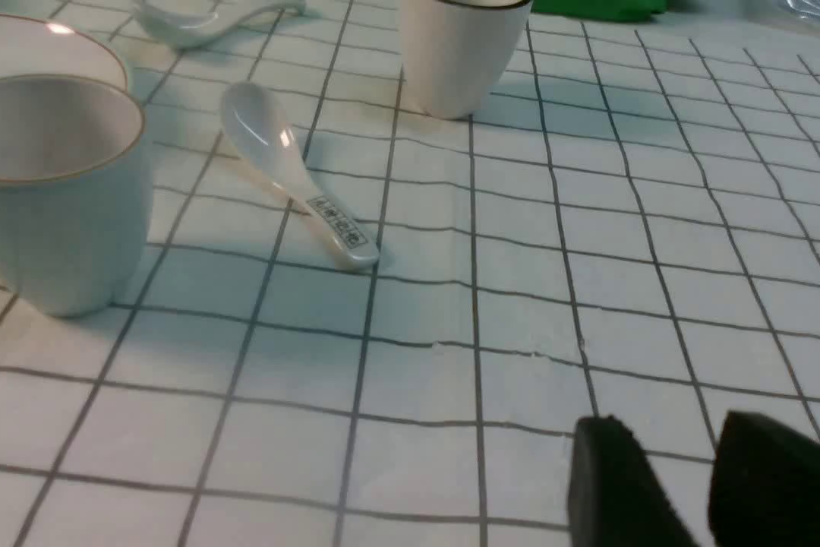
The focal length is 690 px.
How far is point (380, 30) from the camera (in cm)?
53.1
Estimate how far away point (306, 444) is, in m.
0.26
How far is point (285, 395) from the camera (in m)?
0.27
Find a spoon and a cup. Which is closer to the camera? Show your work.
Spoon: at (257, 130), depth ≈ 37.3 cm
Cup: at (34, 141), depth ≈ 27.8 cm
Compare the depths: 27.8 < 37.3
Answer: cup
